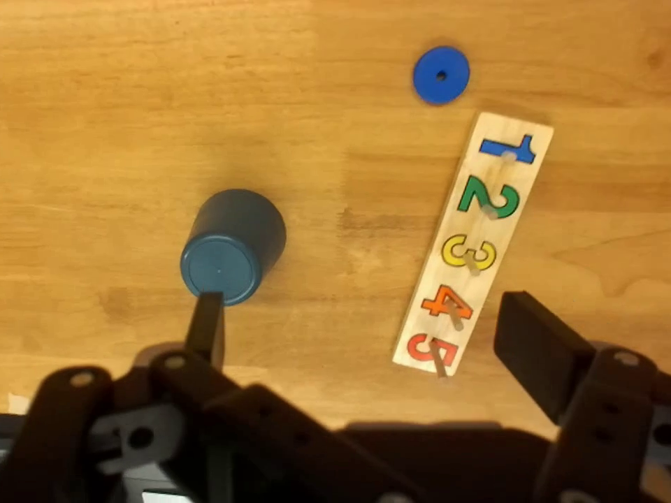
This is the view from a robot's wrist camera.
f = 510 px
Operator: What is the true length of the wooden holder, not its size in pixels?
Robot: 21.7 centimetres
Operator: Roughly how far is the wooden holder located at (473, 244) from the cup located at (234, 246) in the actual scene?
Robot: 19.2 centimetres
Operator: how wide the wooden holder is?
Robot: 5.7 centimetres
